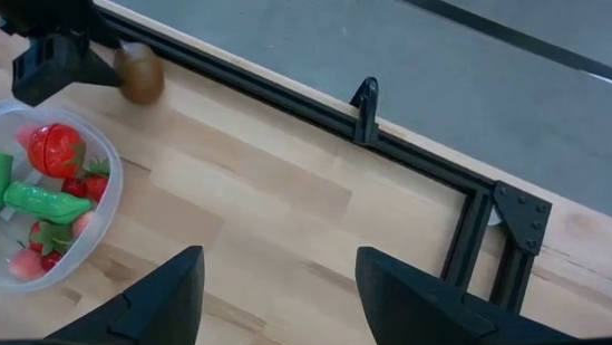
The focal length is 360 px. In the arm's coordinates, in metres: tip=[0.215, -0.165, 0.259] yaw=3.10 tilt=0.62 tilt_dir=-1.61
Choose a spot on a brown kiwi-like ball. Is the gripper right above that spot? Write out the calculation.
Brown kiwi-like ball: at (137, 61)
Spot straight below the gripper: (268, 288)
Gap right in the picture ~ -0.132 m
Gap up in the picture ~ 0.222 m
Picture right, in the arm's axes = (cos(yaw), sin(yaw)) = (cos(3.10), sin(3.10)) = (-0.999, 0.042)
Picture up, in the arm's axes = (-sin(yaw), cos(yaw)) = (-0.042, -0.999)
Move = gap right * picture right + gap up * picture up = -0.132 * (-0.999, 0.042) + 0.222 * (-0.042, -0.999) = (0.123, -0.227) m
Target = tip + move = (0.215, -0.165) + (0.123, -0.227) = (0.338, -0.392) m
Length of the move = sqrt(0.123**2 + (-0.227)**2) = 0.258 m
Lined up (within 0.02 m)? 0.258 >= 0.02, so no
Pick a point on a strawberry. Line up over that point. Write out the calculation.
Strawberry: at (73, 184)
Spot straight below the gripper: (268, 288)
Gap right in the picture ~ -0.194 m
Gap up in the picture ~ 0.099 m
Picture right, in the arm's axes = (cos(yaw), sin(yaw)) = (cos(3.10), sin(3.10)) = (-0.999, 0.042)
Picture up, in the arm's axes = (-sin(yaw), cos(yaw)) = (-0.042, -0.999)
Move = gap right * picture right + gap up * picture up = -0.194 * (-0.999, 0.042) + 0.099 * (-0.042, -0.999) = (0.190, -0.107) m
Target = tip + move = (0.215, -0.165) + (0.190, -0.107) = (0.405, -0.272) m
Length of the move = sqrt(0.190**2 + (-0.107)**2) = 0.218 m
Lined up to begin with (within 0.02 m)? 0.218 >= 0.02, so no
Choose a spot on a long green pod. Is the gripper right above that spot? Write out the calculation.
Long green pod: at (58, 207)
Spot straight below the gripper: (268, 288)
Gap right in the picture ~ -0.197 m
Gap up in the picture ~ 0.072 m
Picture right, in the arm's axes = (cos(yaw), sin(yaw)) = (cos(3.10), sin(3.10)) = (-0.999, 0.042)
Picture up, in the arm's axes = (-sin(yaw), cos(yaw)) = (-0.042, -0.999)
Move = gap right * picture right + gap up * picture up = -0.197 * (-0.999, 0.042) + 0.072 * (-0.042, -0.999) = (0.194, -0.080) m
Target = tip + move = (0.215, -0.165) + (0.194, -0.080) = (0.409, -0.245) m
Length of the move = sqrt(0.194**2 + (-0.080)**2) = 0.210 m
Lined up (within 0.02 m)? 0.210 >= 0.02, so no
